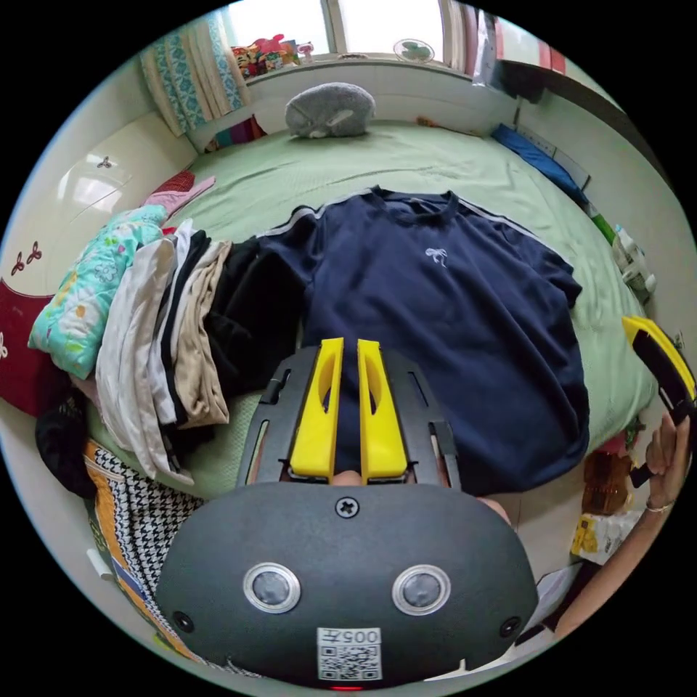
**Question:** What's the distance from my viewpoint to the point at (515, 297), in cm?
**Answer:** Approximately 33.4 centimetres

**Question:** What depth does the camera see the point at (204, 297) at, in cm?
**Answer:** Approximately 30.8 centimetres

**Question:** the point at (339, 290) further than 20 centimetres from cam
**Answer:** Yep

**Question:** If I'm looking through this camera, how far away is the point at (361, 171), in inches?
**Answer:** Approximately 21.5 inches

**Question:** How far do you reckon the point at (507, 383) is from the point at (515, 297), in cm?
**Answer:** Approximately 18.5 centimetres

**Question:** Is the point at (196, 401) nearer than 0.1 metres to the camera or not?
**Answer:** Nope

